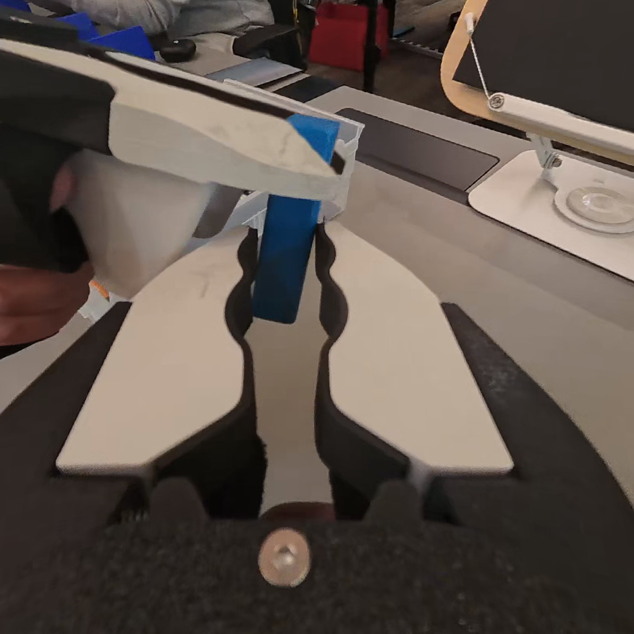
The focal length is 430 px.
From where this photo was taken, how far away is the spot at x=391, y=311 (m)?

0.093 m

Now find how far the spot at x=444, y=270 is from the spot at x=580, y=409. (Unit: m)

0.155 m

Measured from the camera, is the spot at x=444, y=270 farther than the spot at x=199, y=624? Answer yes or no.

yes

Find the distance between the spot at x=148, y=234 and the spot at x=365, y=330. (Unit: m)

0.063 m

How far apart are the spot at x=163, y=333 and the spot at x=199, y=624 in real space, point to point (m)?

0.050 m

